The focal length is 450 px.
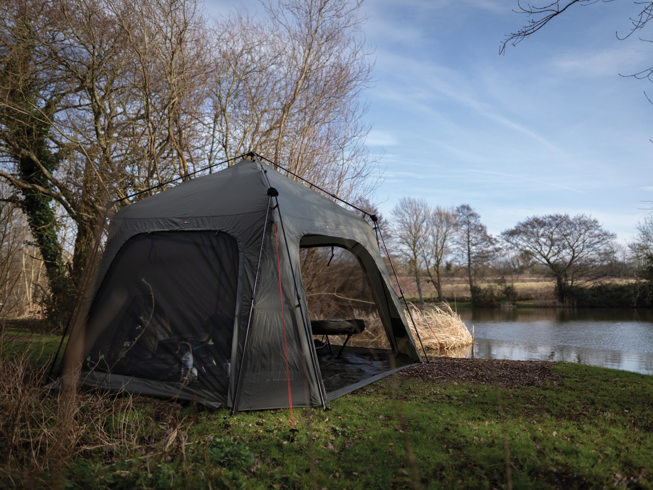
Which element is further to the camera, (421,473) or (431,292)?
(431,292)

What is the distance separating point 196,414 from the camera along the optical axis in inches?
138

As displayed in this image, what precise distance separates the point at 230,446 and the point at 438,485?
1.32m

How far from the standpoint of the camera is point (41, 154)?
9999 mm

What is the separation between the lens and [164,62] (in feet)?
26.7

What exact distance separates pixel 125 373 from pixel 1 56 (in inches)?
289

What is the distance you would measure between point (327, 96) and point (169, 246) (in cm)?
615

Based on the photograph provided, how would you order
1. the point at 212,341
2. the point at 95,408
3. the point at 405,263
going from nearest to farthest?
1. the point at 95,408
2. the point at 212,341
3. the point at 405,263

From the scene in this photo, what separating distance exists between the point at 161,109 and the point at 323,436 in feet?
23.4

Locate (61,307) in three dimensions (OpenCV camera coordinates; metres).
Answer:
(-5.38, 1.27, 9.35)

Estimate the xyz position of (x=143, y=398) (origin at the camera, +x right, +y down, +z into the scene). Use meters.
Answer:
(-1.60, 1.34, 3.99)

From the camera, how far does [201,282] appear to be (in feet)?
14.0

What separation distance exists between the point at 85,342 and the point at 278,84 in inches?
266

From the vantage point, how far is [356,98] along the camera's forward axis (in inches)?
398

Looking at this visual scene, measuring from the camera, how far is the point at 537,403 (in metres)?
3.96

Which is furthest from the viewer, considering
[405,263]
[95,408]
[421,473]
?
[405,263]

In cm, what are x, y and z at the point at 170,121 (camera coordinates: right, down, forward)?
(-281, -222, 823)

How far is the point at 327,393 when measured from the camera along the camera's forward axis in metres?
4.29

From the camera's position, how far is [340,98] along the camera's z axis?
9753 millimetres

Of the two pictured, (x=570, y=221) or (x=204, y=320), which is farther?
(x=570, y=221)

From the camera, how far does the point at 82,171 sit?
9.51 metres

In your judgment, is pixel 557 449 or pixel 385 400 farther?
pixel 385 400

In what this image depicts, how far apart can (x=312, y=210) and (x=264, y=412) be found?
2195 mm
